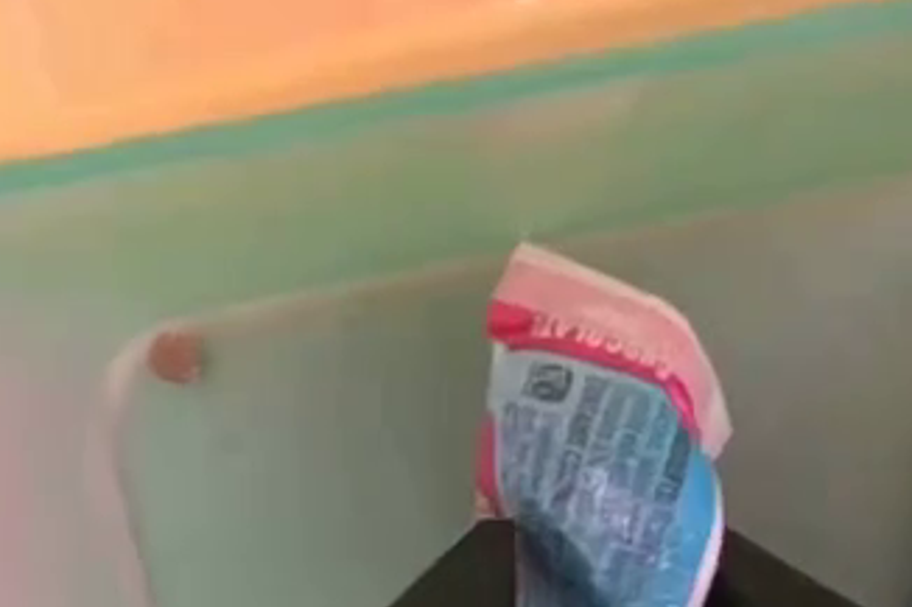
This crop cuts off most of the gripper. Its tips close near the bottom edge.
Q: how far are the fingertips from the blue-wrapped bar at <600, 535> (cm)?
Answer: 1.6 cm
